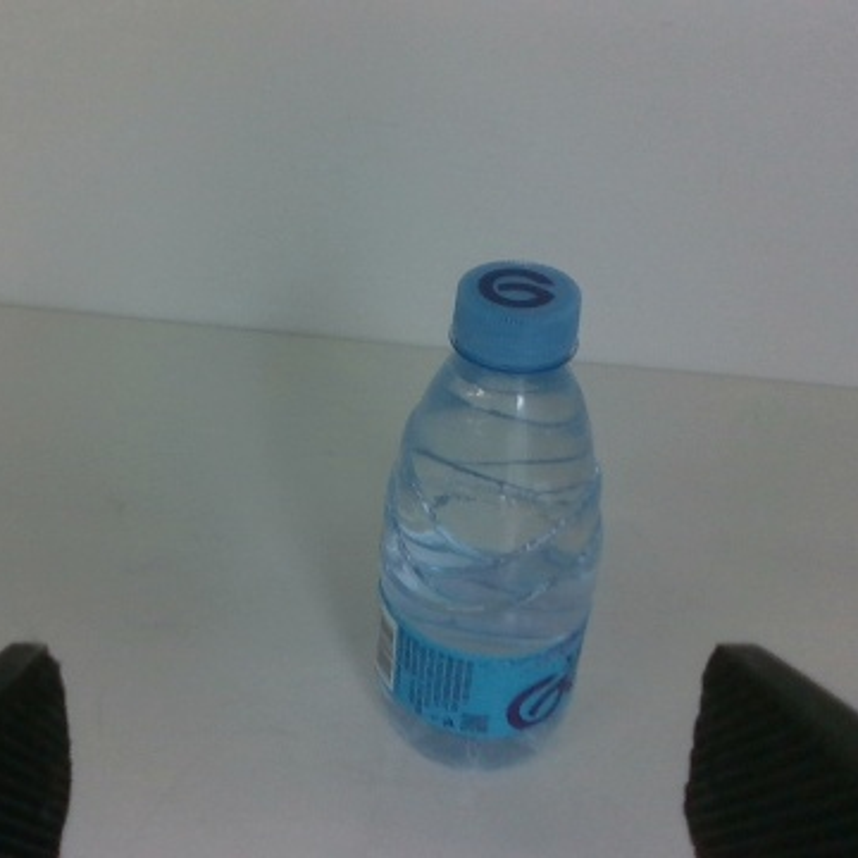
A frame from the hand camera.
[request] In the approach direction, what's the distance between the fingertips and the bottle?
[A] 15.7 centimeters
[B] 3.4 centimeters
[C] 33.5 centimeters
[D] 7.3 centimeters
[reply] A
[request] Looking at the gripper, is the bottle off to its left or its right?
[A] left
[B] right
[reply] B
